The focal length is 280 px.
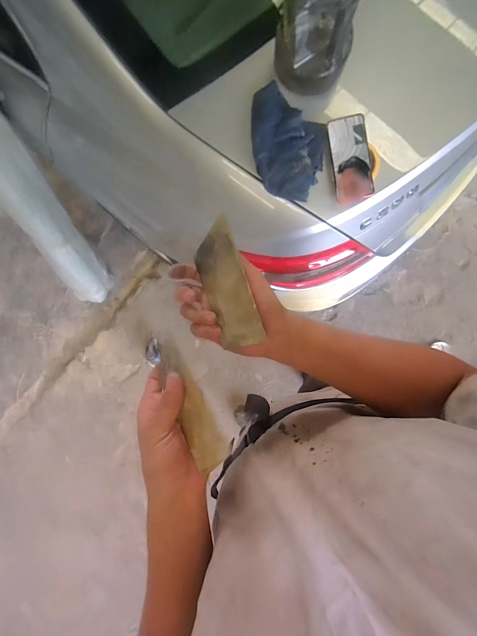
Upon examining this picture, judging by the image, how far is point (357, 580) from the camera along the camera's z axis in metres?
0.188

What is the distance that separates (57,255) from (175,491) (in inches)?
52.63

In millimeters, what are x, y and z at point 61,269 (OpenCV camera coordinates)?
(-864, -237, 1371)

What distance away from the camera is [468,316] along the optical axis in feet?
4.640

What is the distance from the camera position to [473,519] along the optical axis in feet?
0.570

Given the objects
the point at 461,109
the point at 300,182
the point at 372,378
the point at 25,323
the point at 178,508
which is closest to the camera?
the point at 178,508

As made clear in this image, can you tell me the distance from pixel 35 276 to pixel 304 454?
2.015 m

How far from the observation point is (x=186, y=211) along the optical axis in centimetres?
88.6

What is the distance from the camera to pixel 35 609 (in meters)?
1.410

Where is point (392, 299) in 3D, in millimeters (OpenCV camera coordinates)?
(815, -96, 1485)

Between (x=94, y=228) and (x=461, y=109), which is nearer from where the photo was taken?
(x=461, y=109)

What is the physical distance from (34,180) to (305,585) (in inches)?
51.18

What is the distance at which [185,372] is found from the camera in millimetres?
1548

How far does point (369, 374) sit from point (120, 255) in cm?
166.4

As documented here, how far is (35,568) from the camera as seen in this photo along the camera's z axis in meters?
1.461

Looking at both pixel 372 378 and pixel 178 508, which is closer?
pixel 178 508

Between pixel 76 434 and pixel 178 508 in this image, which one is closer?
pixel 178 508

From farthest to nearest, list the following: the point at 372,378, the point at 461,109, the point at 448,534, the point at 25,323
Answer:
the point at 25,323
the point at 461,109
the point at 372,378
the point at 448,534

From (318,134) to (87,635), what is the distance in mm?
2199

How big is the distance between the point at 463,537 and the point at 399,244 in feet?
2.997

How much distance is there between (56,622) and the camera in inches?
54.18

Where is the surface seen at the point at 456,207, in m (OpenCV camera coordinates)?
(1.154, -0.583, 1.484)

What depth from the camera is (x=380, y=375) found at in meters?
0.337
